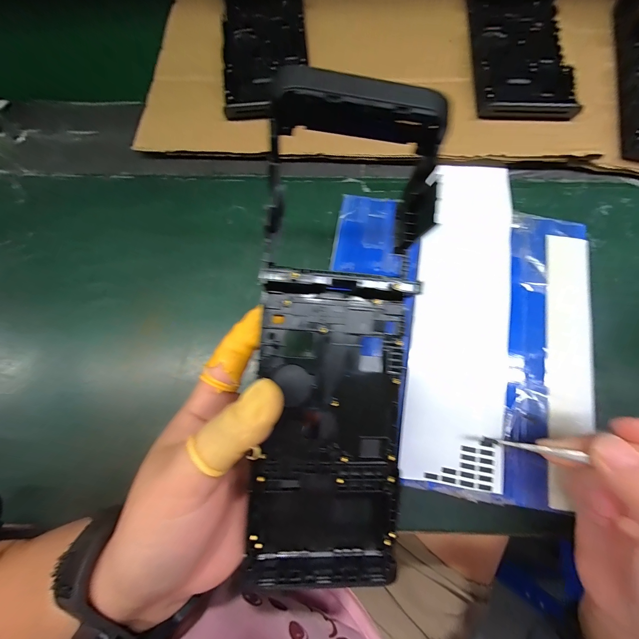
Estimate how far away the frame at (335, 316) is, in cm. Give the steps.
Edges: (361, 75), (325, 587)
True size ~ 24.6 cm
Apparent size = sqrt((361 - 325)**2 + (587 - 75)**2) = 513 px
Focal length ~ 280 px
Distance from the camera = focal length * true size / apparent size = 280 * 24.6 / 513 = 13.4 cm
